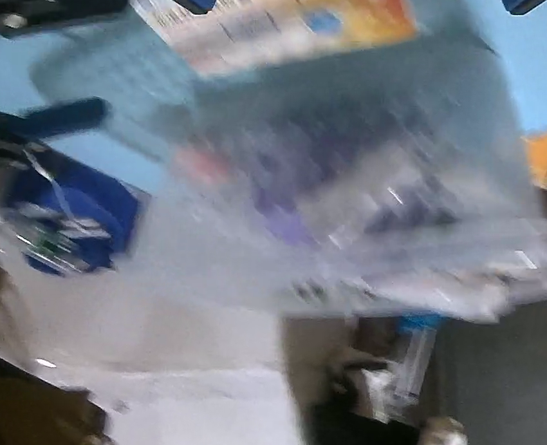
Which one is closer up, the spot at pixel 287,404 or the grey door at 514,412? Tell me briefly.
The spot at pixel 287,404 is closer to the camera.
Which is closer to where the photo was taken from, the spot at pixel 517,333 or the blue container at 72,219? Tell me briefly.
The blue container at 72,219 is closer to the camera.
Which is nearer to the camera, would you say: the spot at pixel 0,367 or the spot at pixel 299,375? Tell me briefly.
It looks like the spot at pixel 0,367 is nearer.
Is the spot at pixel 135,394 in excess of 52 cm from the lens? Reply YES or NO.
YES
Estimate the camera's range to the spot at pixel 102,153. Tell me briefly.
It's roughly 44.4 cm from the lens.
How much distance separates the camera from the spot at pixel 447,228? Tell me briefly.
I'd estimate 20.0 cm.
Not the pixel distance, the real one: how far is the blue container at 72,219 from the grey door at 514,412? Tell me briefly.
Looks like 242.0 cm.
